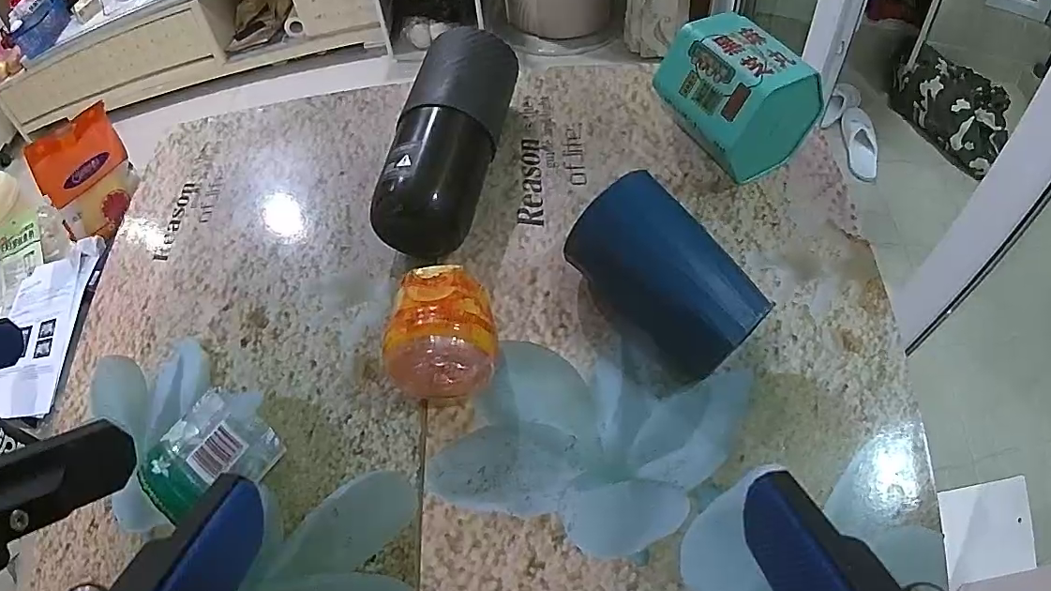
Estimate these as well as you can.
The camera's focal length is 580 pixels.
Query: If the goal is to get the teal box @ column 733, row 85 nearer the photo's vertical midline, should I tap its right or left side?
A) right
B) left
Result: A)
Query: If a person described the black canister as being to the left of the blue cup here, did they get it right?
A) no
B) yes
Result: B)
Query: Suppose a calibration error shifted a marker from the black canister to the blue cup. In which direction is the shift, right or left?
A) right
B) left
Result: A)
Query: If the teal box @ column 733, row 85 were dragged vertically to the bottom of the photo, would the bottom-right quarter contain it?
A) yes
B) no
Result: A)
